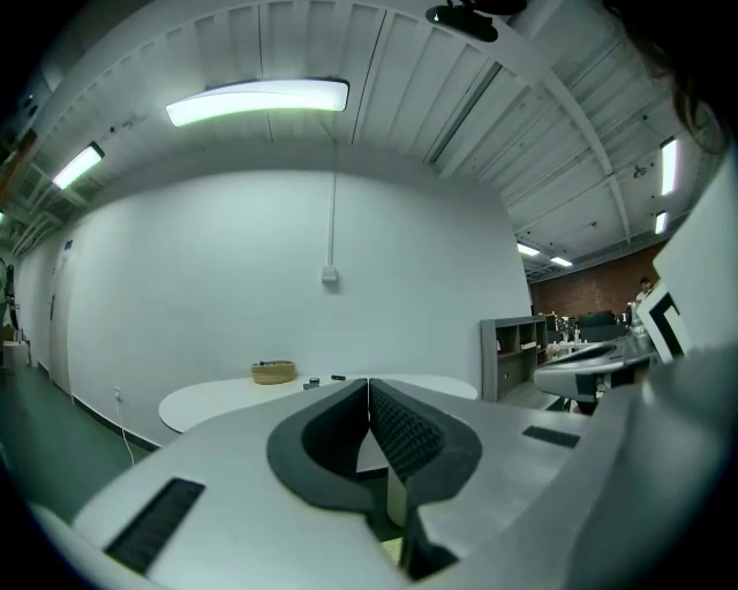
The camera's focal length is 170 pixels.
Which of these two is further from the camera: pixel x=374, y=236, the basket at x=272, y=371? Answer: Pixel x=374, y=236 lies farther out.
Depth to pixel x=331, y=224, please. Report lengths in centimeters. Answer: Depth: 110.4cm.
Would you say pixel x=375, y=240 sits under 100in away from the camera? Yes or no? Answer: Yes
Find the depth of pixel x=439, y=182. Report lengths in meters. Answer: It's about 1.489m away.
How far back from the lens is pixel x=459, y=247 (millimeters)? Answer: Pixel x=459, y=247 sits about 1351mm away.
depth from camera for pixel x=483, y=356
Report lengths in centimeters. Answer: Approximately 117.1cm.
